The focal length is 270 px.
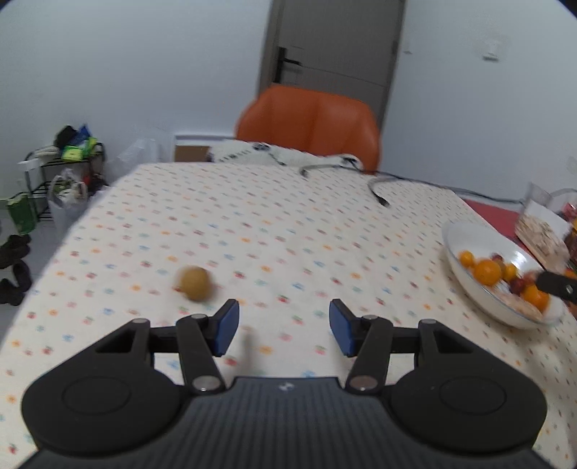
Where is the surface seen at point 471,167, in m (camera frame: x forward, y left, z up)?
(0.975, -0.842, 0.336)

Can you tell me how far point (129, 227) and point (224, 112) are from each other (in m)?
1.456

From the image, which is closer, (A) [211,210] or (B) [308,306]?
(B) [308,306]

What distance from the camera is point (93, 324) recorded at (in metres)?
0.159

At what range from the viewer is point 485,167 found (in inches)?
34.98

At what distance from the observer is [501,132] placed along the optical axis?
77.1 centimetres

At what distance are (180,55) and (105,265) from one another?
5.177 feet

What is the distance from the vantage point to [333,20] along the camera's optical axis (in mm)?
1227

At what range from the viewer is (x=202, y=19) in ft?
3.660

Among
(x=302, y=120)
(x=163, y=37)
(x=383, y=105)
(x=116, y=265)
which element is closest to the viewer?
(x=116, y=265)

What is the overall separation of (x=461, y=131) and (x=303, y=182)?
41.87 inches

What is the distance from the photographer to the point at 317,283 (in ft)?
0.793

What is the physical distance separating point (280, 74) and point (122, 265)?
157.3 cm

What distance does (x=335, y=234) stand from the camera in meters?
0.319

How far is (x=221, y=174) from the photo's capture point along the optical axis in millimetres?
433

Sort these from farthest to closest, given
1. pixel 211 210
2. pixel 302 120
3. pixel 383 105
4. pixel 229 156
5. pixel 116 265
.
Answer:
pixel 383 105 > pixel 302 120 > pixel 229 156 > pixel 211 210 > pixel 116 265

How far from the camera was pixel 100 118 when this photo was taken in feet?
4.256

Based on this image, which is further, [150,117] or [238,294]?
[150,117]

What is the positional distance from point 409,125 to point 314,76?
2.160 feet

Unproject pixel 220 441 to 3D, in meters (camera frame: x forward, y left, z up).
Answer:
(0.040, 0.013, -0.039)

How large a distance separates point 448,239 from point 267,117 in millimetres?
729

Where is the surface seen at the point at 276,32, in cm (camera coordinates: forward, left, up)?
(123.8, 5.7, 123.6)

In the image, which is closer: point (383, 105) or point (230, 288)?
point (230, 288)
